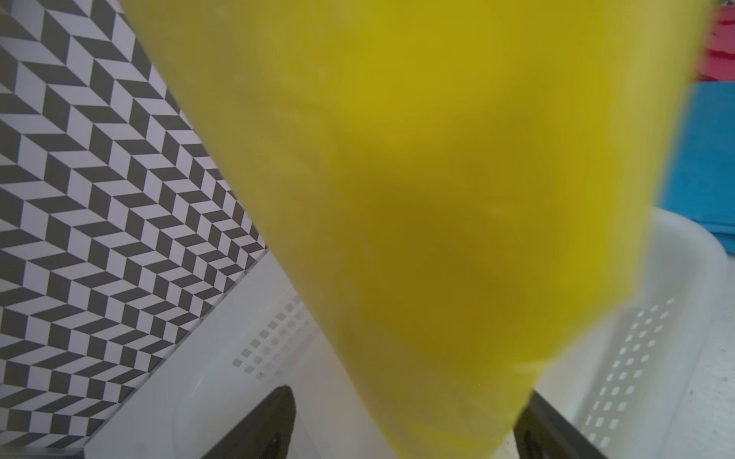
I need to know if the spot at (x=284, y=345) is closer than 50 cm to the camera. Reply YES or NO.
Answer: YES
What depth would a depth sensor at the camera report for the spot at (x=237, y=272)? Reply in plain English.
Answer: I'd estimate 45.9 cm.
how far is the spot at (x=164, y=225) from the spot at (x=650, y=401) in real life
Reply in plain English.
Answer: About 55.5 cm, straight-line.
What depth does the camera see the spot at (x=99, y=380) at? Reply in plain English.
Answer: It's roughly 36.0 cm from the lens.
